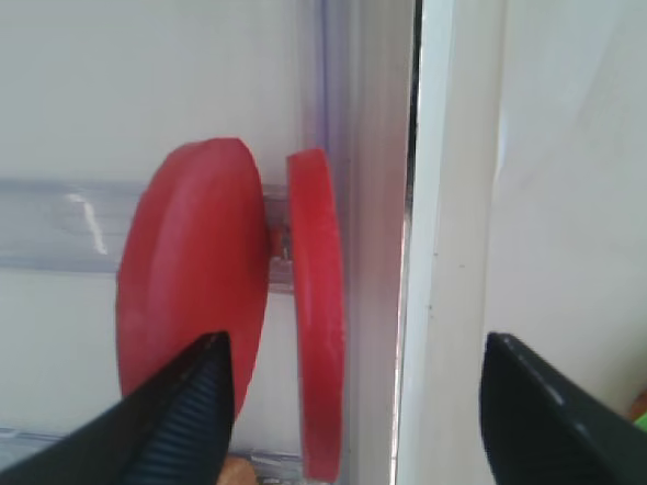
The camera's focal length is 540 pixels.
Prompt: Tell me the sideways distance I'd have to cover to line up with the outer slice at (189, 279). (in cm) Round it.
Response: 4 cm to the left.

Prompt: With depth held fixed, what translation aligns the gripper with the inner slice at (316, 312), in cm? Round it.
Response: 1 cm to the left, 2 cm up.

Prompt: To point my fingers straight at the outer slice at (189, 279), up or down in my image?
Response: Up.

